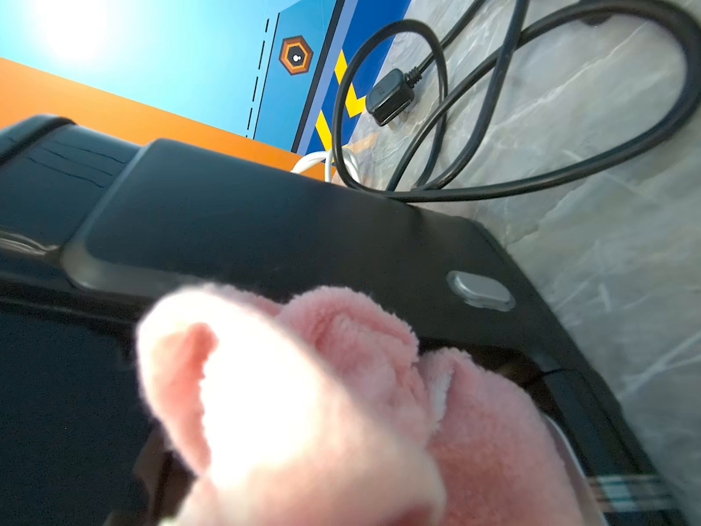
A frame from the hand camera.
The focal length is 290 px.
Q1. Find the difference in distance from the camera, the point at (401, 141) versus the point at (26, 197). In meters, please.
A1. 0.226

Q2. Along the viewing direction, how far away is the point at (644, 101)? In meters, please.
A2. 0.128

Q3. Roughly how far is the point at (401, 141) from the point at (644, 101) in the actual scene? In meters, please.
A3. 0.208

